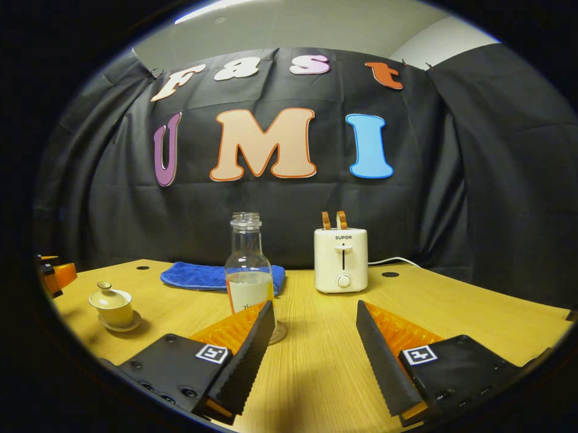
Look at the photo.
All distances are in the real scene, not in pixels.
From the point at x=292, y=331 to the point at x=292, y=262 it is 15.4 inches.
From the point at x=379, y=353 to the point at x=425, y=145 it is 31.1 inches.
From the point at x=277, y=83 to the point at x=310, y=204 it is 25.0 inches.
The point at x=292, y=331 sits 9.5 inches from the camera.
Seen from the camera, the point at x=292, y=262 lies at a depth of 24.8 inches.
From where the picture was taken, the point at x=445, y=151 is about 20.7 inches away.
Given the point at x=425, y=145 and the point at x=379, y=353, the farther one from the lens is the point at x=425, y=145.
In this image, the depth of the point at x=310, y=204 is roughly 24.5 inches.
